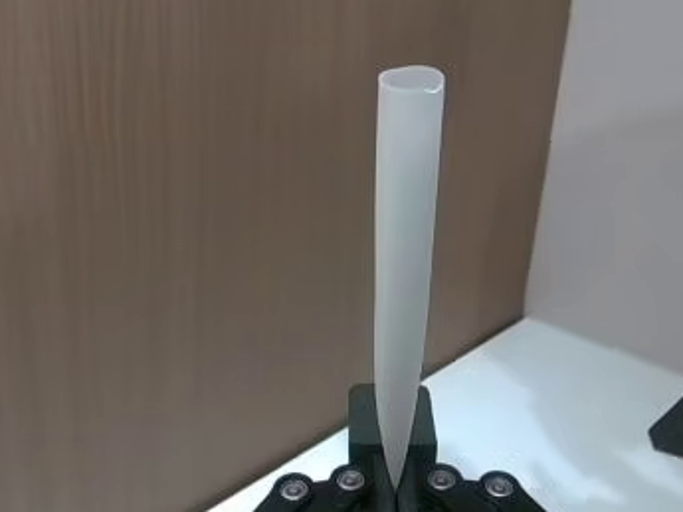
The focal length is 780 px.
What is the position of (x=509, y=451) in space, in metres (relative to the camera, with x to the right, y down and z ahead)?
(0.131, 0.152, 0.604)

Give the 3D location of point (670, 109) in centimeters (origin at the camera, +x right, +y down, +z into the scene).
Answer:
(28.5, -12.7, 66.6)

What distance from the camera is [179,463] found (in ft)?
1.594

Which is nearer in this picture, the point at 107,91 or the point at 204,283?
the point at 107,91

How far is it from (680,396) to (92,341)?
0.533m

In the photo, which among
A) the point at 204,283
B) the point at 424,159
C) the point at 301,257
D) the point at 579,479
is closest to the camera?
the point at 424,159

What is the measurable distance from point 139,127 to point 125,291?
0.087 metres

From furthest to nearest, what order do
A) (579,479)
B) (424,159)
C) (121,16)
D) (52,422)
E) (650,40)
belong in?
(650,40) → (579,479) → (52,422) → (121,16) → (424,159)

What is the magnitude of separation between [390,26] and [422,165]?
1.345 ft

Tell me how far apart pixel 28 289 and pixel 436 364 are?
1.406ft

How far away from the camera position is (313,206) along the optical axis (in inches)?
19.98

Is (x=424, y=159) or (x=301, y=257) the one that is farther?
(x=301, y=257)

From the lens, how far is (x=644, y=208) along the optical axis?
0.706 meters

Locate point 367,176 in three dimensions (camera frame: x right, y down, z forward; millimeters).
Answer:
(18, -55, 541)

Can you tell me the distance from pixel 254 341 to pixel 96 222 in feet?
0.506

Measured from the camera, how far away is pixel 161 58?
1.254ft

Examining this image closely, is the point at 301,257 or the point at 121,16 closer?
the point at 121,16

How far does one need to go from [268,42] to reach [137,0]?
88 millimetres

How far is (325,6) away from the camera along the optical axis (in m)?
0.458

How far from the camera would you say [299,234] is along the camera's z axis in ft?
1.659

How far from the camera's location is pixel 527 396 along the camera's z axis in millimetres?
684

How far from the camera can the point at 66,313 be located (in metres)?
0.387

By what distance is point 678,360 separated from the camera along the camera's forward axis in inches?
28.71
